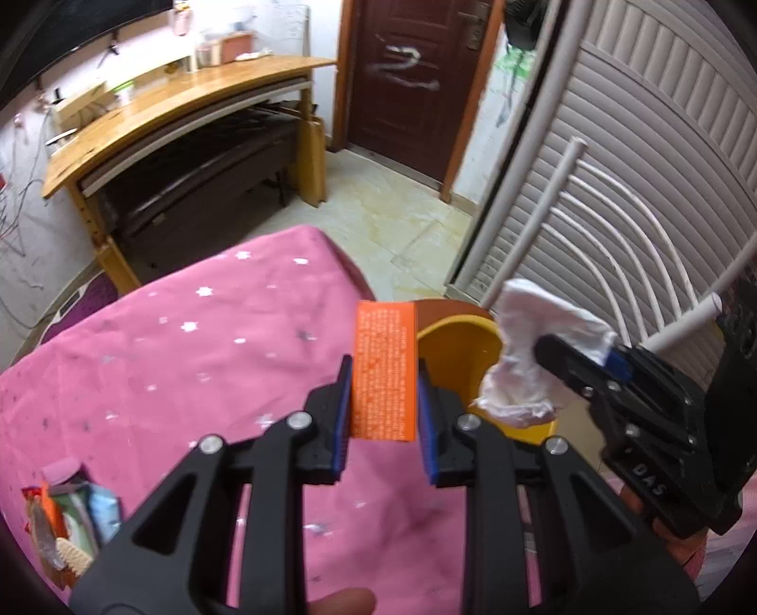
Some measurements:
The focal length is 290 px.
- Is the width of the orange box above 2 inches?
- no
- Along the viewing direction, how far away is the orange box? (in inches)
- 4.1 inches
